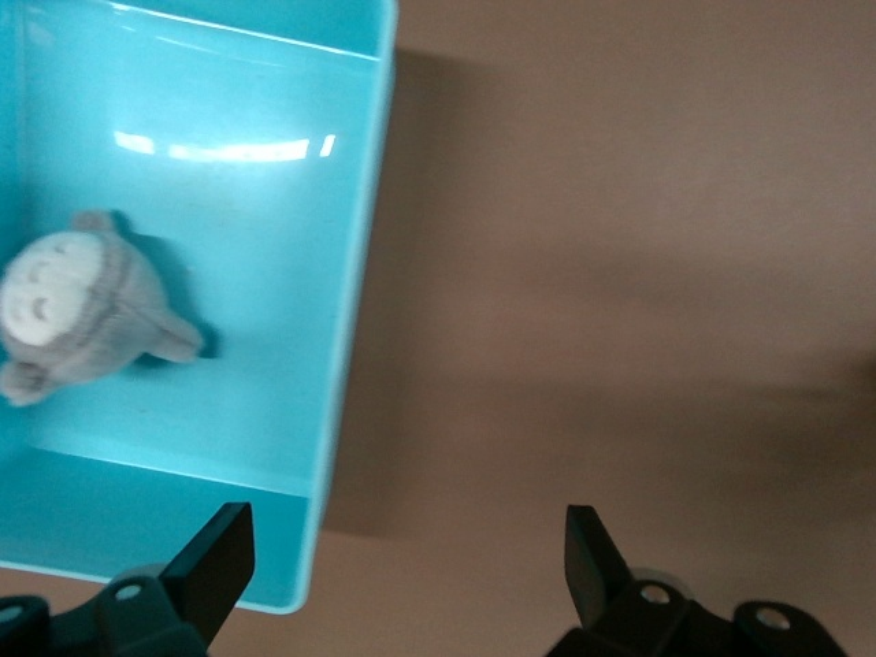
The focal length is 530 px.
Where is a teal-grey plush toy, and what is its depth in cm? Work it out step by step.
Pixel: (84, 300)
Opposite edges: (65, 231), (103, 374)
Apparent span = sqrt((103 - 65)^2 + (374 - 231)^2) = 148 px
Real span: about 8.2 cm
Depth = focal length * real span / apparent span = 530 * 8.2 / 148 = 29.4 cm
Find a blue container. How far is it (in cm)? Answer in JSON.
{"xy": [223, 122], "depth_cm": 32.2}
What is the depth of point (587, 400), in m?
0.366
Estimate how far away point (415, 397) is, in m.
0.365
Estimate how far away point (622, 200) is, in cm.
33.2
